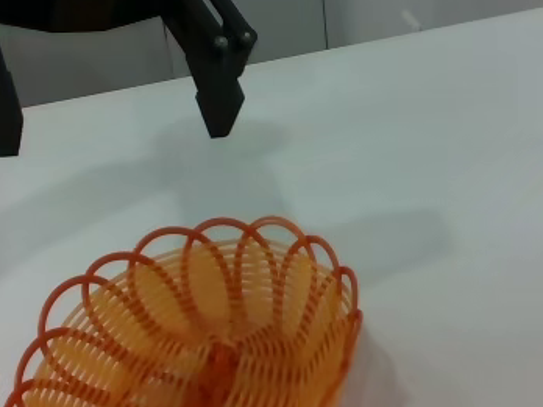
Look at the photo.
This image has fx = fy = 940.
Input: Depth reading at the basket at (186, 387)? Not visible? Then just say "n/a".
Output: It's roughly 42.4 centimeters from the lens.
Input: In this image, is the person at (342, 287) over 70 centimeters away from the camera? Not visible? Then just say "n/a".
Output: n/a
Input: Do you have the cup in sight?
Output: no
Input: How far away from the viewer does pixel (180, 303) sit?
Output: Depth: 44.5 centimeters.
